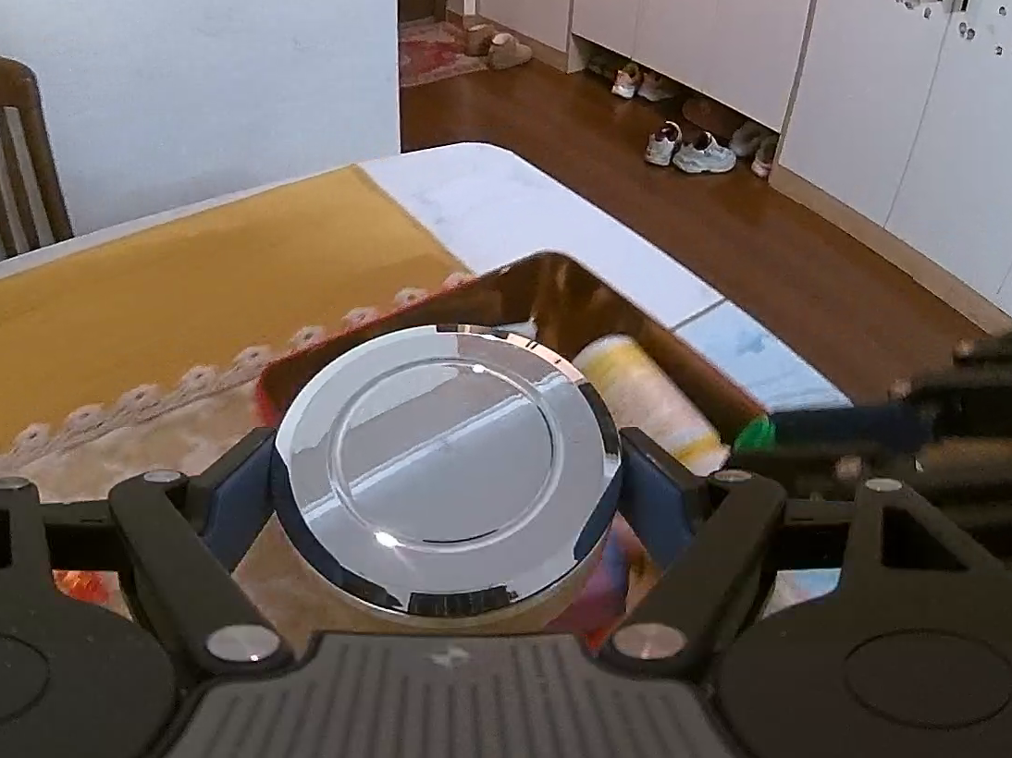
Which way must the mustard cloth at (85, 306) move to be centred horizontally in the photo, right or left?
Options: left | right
right
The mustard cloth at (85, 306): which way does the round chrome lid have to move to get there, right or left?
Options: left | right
left
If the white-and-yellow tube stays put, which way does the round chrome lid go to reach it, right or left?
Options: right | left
right
